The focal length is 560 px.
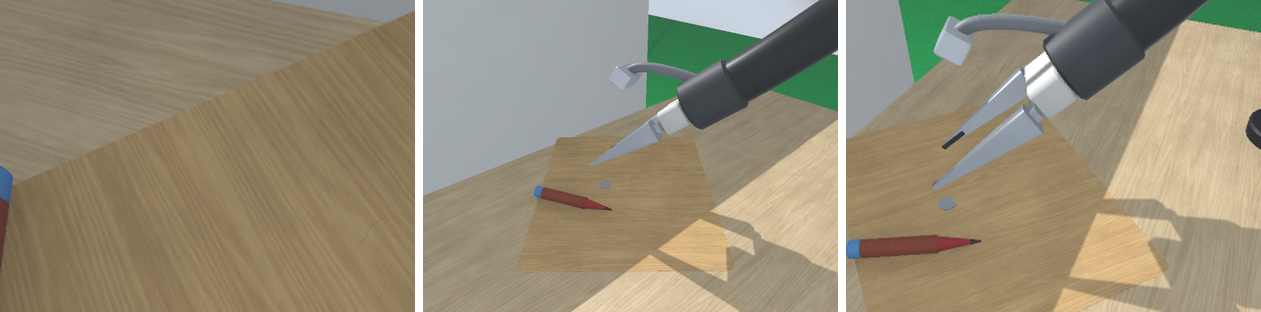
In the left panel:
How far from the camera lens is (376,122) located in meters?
0.21

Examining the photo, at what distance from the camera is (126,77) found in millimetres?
234

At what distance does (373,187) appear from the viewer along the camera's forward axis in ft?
0.64

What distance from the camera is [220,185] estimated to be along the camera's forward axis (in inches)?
7.90

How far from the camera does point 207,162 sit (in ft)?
0.68

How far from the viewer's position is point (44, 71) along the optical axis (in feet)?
0.79

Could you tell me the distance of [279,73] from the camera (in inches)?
8.92

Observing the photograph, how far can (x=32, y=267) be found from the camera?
189 mm

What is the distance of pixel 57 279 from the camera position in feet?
0.61
